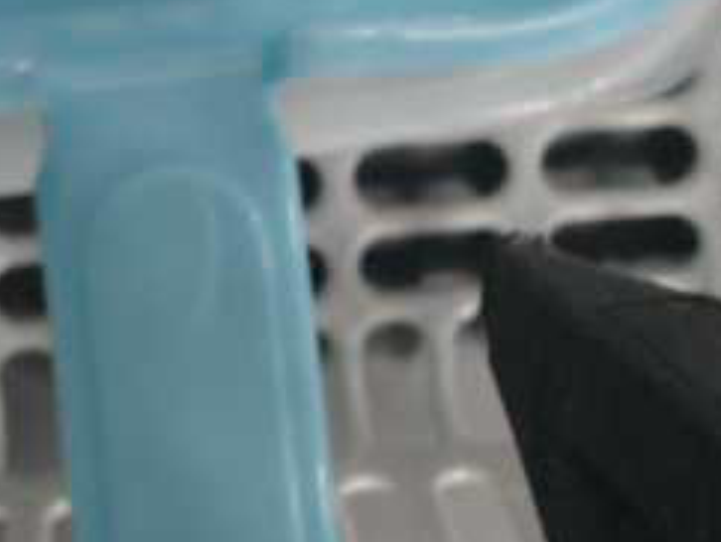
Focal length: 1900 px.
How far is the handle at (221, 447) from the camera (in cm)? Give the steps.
Real size ≈ 2.4 cm
Edges: (70, 464), (325, 436)
Size in pixels = sqrt((325 - 70)^2 + (464 - 436)^2) = 257 px
Depth = focal length * real size / size in pixels = 1900 * 2.4 / 257 = 17.7 cm
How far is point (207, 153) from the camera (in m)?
0.175
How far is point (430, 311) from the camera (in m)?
0.284
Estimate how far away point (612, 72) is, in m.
0.277
